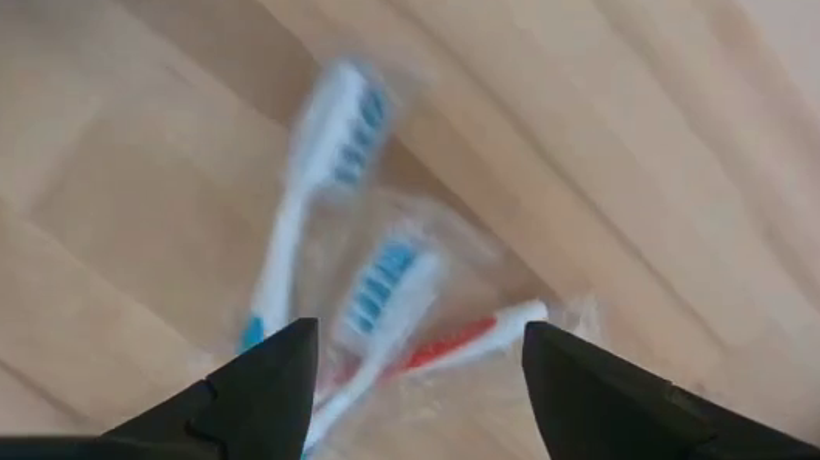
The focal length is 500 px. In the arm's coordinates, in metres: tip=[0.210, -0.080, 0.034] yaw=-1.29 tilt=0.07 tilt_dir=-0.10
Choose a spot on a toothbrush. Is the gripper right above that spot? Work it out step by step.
Toothbrush: pixel (341, 132)
Where the gripper would land: (413, 270)
Gap right in the picture ≈ -0.021 m
Gap up in the picture ≈ 0.042 m
Picture right, in the arm's axes = (cos(yaw), sin(yaw)) = (cos(-1.29), sin(-1.29)) = (0.277, -0.961)
Picture up, in the arm's axes = (-sin(yaw), cos(yaw)) = (0.961, 0.277)
Move = gap right × picture right + gap up × picture up = -0.021 × (0.277, -0.961) + 0.042 × (0.961, 0.277) = (0.035, 0.032) m
Target = tip + move = (0.210, -0.080) + (0.035, 0.032) = (0.245, -0.048) m
Length of the move = √(0.035² + 0.032²) = 0.047 m
Lined up (within 0.02 m)? 0.047 ≥ 0.02, so no
